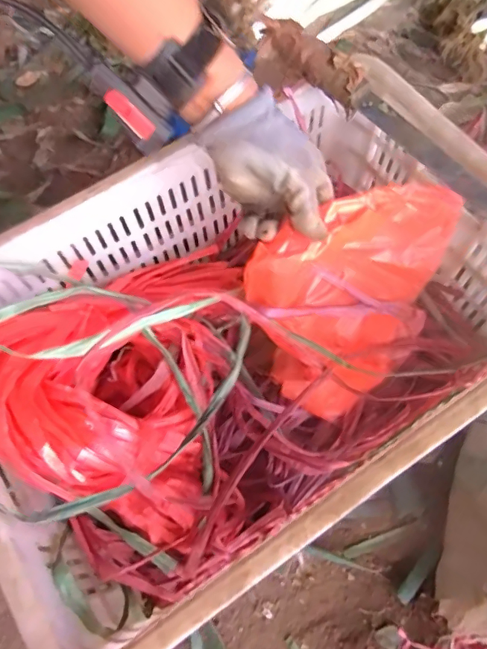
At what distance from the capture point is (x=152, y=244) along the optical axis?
1.716 feet

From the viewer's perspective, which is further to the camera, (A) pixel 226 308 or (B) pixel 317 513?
(A) pixel 226 308

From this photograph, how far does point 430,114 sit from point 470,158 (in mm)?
64

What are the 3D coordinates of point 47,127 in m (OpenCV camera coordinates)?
(-0.377, -0.379, 0.929)

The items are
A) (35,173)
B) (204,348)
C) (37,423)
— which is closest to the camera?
(37,423)

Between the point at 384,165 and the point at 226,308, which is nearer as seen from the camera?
the point at 226,308

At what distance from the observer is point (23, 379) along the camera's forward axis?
0.393 meters

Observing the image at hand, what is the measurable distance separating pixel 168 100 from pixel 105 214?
13.8 centimetres

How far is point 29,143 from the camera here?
920 mm

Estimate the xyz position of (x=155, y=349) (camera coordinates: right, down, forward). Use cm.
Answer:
(-9.2, 2.7, 49.0)

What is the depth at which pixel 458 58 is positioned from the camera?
895mm

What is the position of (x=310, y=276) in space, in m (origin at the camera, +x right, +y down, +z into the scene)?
(0.064, -0.045, 0.445)

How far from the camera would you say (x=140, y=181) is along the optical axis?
1.482 feet

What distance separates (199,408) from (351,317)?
17.8 centimetres

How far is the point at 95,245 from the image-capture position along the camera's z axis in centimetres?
47.5

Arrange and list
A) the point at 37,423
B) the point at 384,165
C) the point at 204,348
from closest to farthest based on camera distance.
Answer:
the point at 37,423, the point at 204,348, the point at 384,165

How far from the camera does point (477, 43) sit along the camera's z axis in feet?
2.839

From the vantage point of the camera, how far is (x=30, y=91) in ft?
3.264

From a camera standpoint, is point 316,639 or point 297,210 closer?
point 297,210

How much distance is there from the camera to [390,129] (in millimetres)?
439

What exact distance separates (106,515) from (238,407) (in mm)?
174

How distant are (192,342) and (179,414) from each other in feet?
0.244

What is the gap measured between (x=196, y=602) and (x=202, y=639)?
1.017ft
